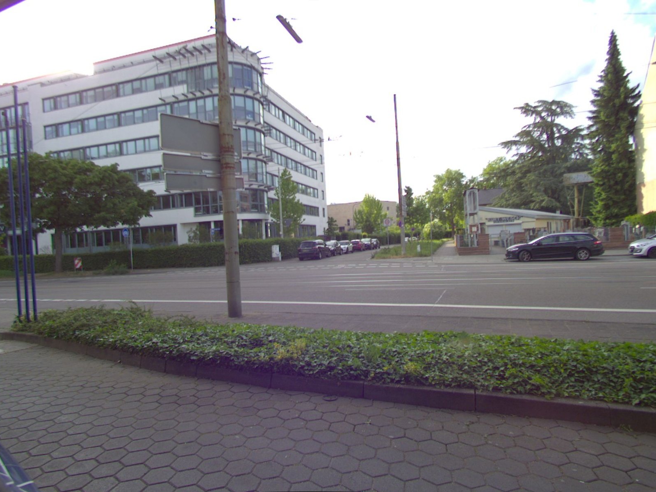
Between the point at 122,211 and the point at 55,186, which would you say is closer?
the point at 122,211

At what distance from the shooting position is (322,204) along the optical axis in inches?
2874

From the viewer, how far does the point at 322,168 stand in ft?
243

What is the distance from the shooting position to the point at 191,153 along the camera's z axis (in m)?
8.91

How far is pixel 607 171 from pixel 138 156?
47.1m

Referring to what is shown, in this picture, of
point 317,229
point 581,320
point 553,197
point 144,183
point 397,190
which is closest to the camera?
point 581,320

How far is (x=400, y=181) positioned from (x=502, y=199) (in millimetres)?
52772

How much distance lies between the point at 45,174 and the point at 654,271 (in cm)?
3518

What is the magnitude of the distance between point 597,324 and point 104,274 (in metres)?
31.7

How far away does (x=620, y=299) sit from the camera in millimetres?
9695

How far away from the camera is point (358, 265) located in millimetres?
26996

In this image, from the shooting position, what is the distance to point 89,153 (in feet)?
149

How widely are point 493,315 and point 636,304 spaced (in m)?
3.30

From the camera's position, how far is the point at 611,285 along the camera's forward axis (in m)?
11.9

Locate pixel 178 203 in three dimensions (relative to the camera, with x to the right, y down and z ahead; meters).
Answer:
(-15.58, -4.25, 42.25)

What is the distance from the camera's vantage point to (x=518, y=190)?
7611 cm

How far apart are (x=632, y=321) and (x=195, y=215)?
39407 mm

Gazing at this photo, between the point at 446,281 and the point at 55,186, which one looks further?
the point at 55,186

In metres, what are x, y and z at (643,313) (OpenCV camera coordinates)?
(6.27, 1.30, 8.33)

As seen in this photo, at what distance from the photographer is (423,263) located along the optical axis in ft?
85.7

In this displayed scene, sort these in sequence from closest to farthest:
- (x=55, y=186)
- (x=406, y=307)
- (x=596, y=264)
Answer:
(x=406, y=307), (x=596, y=264), (x=55, y=186)

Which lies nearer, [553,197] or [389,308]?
[389,308]

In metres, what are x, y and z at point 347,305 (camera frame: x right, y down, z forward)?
(0.51, 1.54, 10.86)
